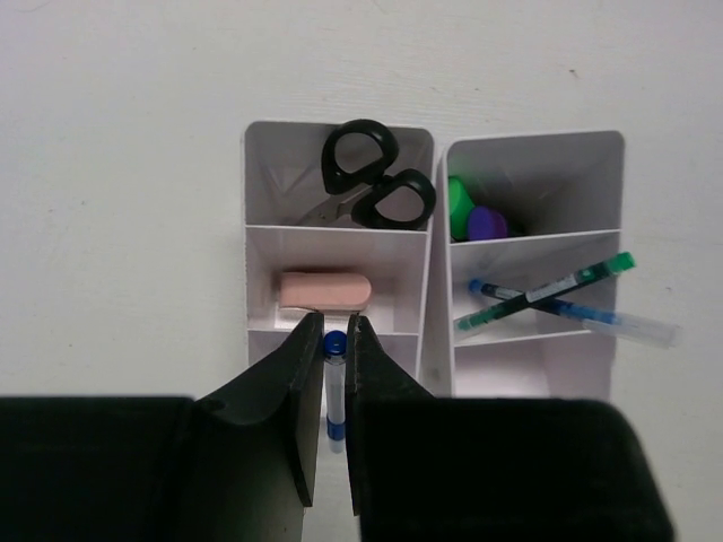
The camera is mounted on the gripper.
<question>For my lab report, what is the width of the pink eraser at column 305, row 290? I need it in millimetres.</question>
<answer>about 24 mm</answer>
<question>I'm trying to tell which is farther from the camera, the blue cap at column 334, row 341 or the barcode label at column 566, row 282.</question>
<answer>the barcode label</answer>
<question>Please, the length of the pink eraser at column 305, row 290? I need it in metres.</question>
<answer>about 0.062 m</answer>
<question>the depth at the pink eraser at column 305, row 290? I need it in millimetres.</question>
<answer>about 296 mm</answer>
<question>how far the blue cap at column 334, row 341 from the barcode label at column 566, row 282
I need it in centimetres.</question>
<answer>about 17.0 cm</answer>
